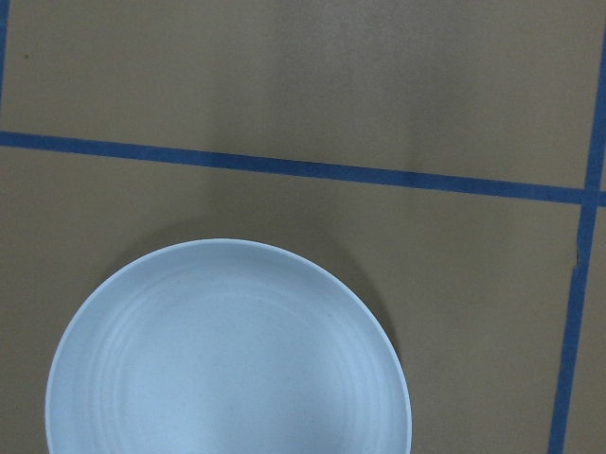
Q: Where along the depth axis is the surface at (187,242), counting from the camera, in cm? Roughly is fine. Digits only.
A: 27
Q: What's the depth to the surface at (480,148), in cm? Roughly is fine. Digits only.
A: 28
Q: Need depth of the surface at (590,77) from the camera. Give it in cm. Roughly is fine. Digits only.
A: 28
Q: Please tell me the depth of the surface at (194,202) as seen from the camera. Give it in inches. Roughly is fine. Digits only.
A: 12
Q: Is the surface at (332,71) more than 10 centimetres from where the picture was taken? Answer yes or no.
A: Yes
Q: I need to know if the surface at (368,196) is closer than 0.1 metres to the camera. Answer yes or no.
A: No
